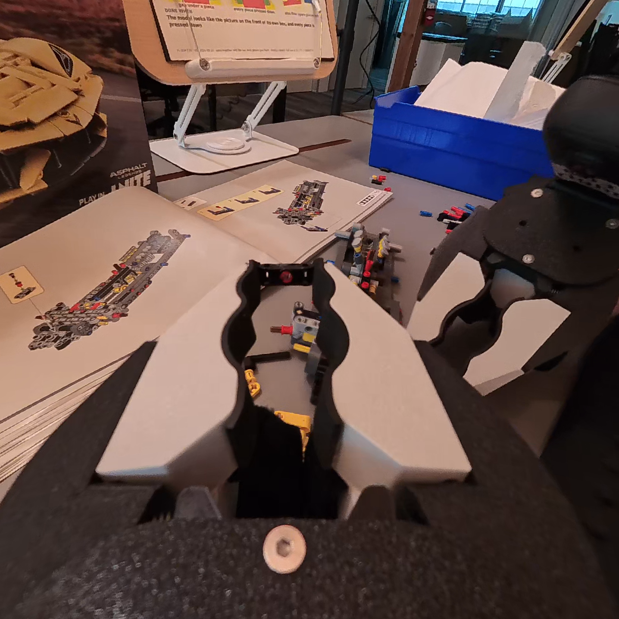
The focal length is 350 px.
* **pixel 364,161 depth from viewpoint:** 24 in.
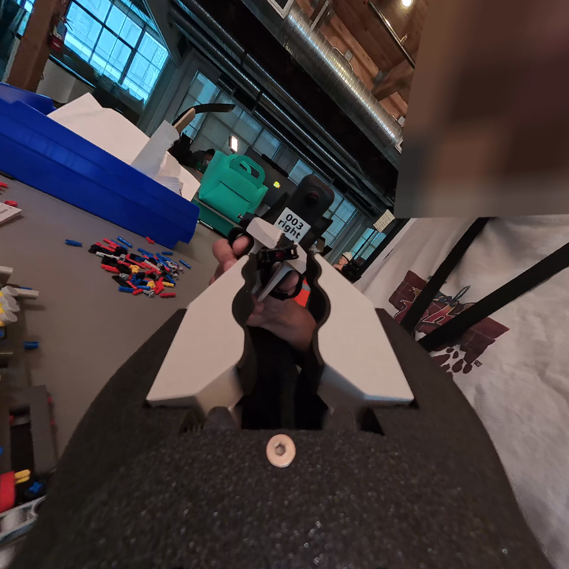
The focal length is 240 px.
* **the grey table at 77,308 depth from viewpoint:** 9 in.
